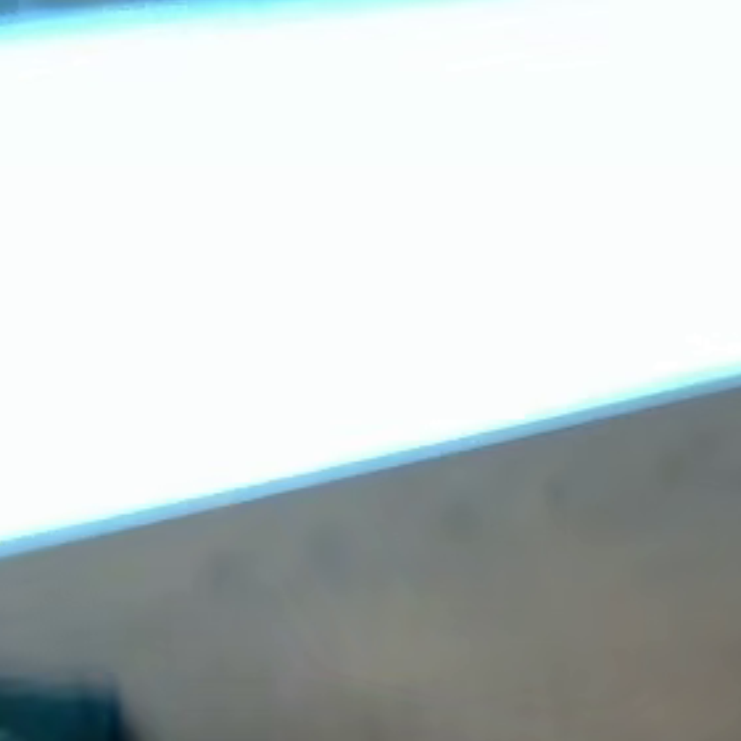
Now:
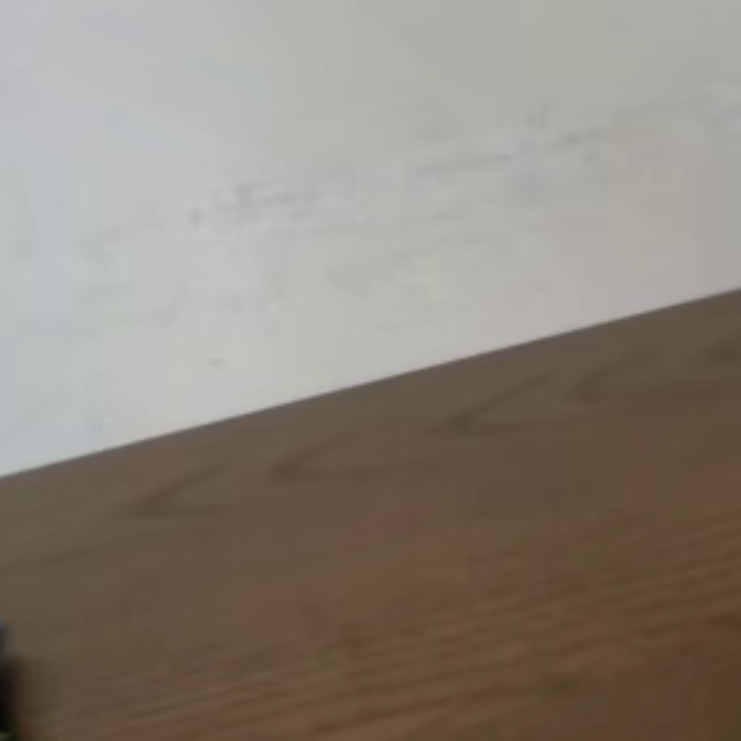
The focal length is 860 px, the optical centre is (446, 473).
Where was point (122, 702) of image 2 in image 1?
out of view
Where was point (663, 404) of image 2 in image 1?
[615, 523]
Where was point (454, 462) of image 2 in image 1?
[451, 565]
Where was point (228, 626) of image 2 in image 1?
[285, 710]
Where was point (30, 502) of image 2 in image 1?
[117, 559]
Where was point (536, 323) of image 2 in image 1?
[525, 414]
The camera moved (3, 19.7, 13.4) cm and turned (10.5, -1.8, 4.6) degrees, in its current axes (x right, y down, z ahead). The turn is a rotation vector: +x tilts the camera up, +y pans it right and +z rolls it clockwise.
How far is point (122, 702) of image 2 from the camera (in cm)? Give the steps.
Match in image 1: out of view, so can't triangulate
Depth by eye ≈ 36.9 cm
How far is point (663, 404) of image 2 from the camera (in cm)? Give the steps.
Match in image 1: (615, 523)
Lens distortion: small
With the camera's turn undone = (615, 523) rotated by (-10.5, 1.8, -4.6) degrees = (658, 670)
Parallax in y = 670 − 404 = 266 px
Pixels from centre = 670 − 473 = 197 px
Depth = (focal length × move down − pixels from centre × move ahead) ÷ parallax = (860 × 19.7 − 197 × 13.4) ÷ 266 = (16942 − 2639.8) ÷ 266 = 14302.2 ÷ 266 = 53.8 cm
